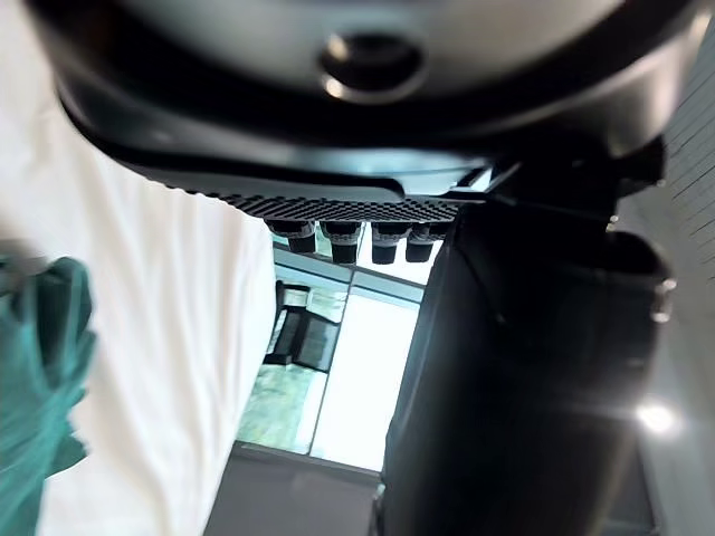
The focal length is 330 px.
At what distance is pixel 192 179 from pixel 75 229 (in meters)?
0.272

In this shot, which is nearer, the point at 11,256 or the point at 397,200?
the point at 397,200

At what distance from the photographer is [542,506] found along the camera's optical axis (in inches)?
1.83

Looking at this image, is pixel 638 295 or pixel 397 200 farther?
pixel 397 200

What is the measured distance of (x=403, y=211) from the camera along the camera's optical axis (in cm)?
8.1

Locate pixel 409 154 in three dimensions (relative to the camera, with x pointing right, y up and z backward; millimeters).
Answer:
(5, 19, -47)

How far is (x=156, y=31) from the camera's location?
3.6cm

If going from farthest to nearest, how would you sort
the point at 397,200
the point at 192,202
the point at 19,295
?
the point at 192,202
the point at 19,295
the point at 397,200

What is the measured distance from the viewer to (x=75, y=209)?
241 mm

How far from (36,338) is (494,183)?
233 millimetres

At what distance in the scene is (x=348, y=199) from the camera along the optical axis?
0.205 feet

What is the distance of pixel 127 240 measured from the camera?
315 millimetres

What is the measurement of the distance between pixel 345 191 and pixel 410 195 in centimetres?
1.1

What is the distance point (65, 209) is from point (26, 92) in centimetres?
7.8

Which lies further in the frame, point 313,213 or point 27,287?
point 27,287

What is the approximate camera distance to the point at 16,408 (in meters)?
0.155

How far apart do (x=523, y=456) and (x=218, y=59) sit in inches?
2.51

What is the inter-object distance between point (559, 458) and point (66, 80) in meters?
0.080

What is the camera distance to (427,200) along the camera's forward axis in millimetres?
63

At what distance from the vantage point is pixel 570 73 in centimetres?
3.8

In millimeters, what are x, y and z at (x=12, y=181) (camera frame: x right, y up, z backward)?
(-208, 61, -187)

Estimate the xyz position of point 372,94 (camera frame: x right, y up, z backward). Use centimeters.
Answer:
(0.0, 2.4, -4.1)

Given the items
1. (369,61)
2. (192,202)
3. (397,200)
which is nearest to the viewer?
(369,61)
